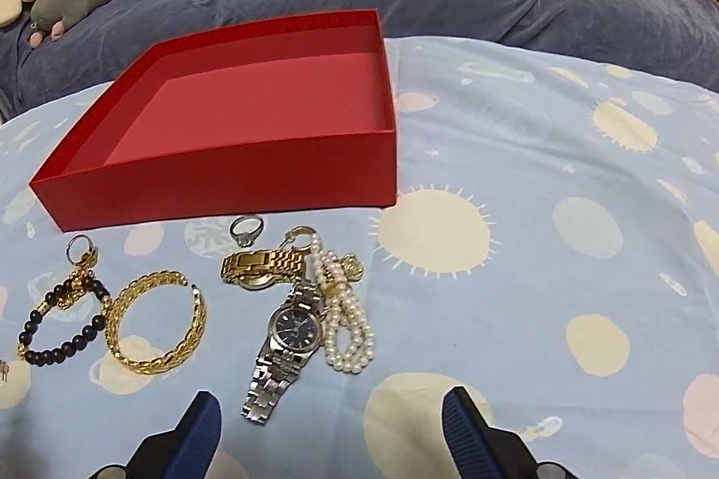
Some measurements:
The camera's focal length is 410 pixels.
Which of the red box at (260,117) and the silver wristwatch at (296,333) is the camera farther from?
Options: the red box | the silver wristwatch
the red box
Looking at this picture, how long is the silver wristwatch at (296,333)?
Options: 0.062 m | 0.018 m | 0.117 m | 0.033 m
0.062 m
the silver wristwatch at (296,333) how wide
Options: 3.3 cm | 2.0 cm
2.0 cm
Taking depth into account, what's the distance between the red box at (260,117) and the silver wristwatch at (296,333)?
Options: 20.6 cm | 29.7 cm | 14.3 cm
20.6 cm
